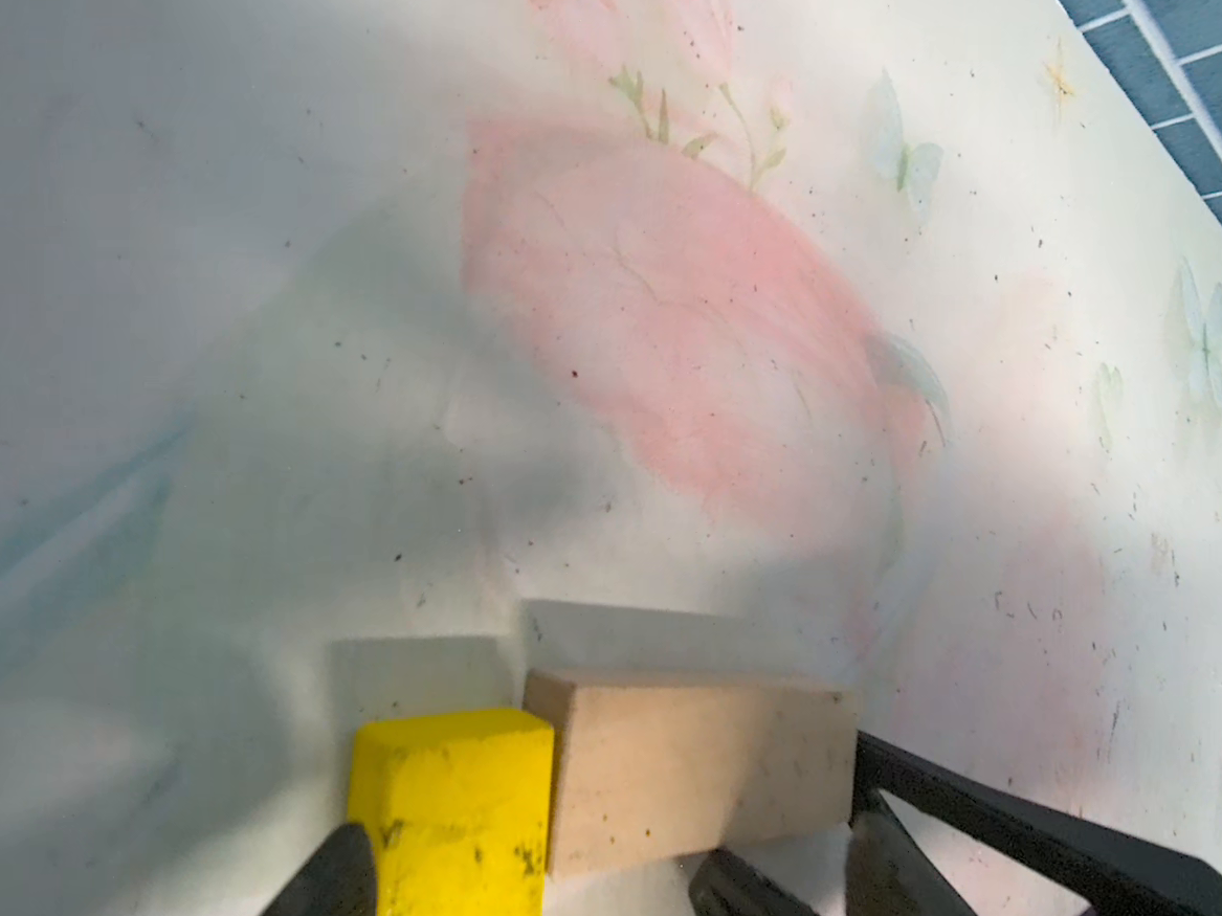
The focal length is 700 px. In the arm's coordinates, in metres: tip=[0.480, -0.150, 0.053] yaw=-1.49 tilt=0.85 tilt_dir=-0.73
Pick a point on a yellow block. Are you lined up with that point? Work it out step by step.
Yellow block: pixel (456, 845)
Where the gripper would land if it went straight down: (511, 772)
Error right in the image ≈ -0.010 m
Error up in the image ≈ -0.008 m
Image right, in the arm's axes = (cos(yaw), sin(yaw)) = (cos(-1.49), sin(-1.49)) = (0.081, -0.997)
Image up, in the arm's axes = (-sin(yaw), cos(yaw)) = (0.997, 0.081)
Move = error right * image right + error up * image up = -0.010 * (0.081, -0.997) + (-0.008) * (0.997, 0.081) = (-0.009, 0.009) m
Target = tip + move = (0.480, -0.150) + (-0.009, 0.009) = (0.471, -0.141) m
Distance to move = sqrt((-0.009)^2 + 0.009^2) = 0.013 m
Lined up (within 0.02 m)? 0.013 < 0.02, so yes
